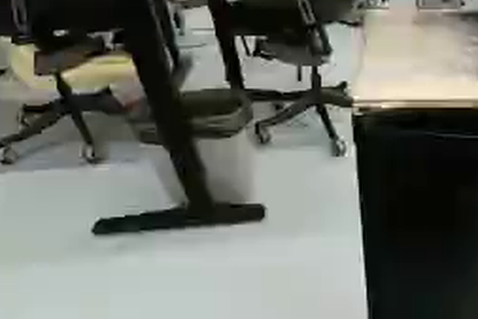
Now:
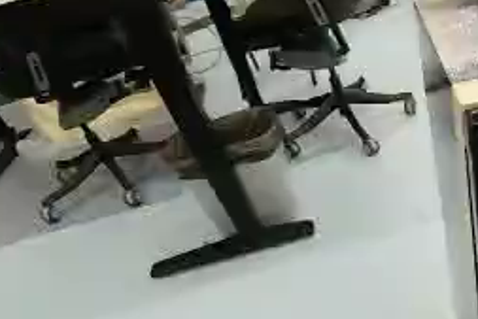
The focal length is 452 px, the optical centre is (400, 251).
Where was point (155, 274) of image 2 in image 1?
[97, 232]
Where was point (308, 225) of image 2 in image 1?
[260, 209]
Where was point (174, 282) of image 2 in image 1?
[114, 242]
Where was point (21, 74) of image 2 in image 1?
[4, 13]
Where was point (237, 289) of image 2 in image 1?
[174, 257]
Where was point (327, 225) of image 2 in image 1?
[278, 212]
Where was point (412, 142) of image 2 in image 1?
hidden
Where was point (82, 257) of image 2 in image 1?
[27, 202]
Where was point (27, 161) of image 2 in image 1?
out of view
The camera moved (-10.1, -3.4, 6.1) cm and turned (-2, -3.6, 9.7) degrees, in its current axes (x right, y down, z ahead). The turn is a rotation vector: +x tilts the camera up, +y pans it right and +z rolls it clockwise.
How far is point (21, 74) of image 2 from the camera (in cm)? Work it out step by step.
Same point in image 1: (4, 13)
Lens distortion: too large to triangulate
Depth by eye ~ 130.8 cm
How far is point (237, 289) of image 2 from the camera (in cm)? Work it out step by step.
Same point in image 1: (174, 257)
Lens distortion: small
Without the rotation = (174, 257) rotated by (2, 3.6, -9.7) degrees = (211, 276)
Shift in x = 211 - 237 = -26 px
Pixels from centre = 211 - 400 = -189 px
Depth = (focal length * move right - pixels from centre * move ahead) / shift = (452 * (-10.1) - (-189) * 6.1) / (-26) = (-4565.2 - (-1152.9)) / (-26) = -3412.3 / (-26) = 131.2 cm
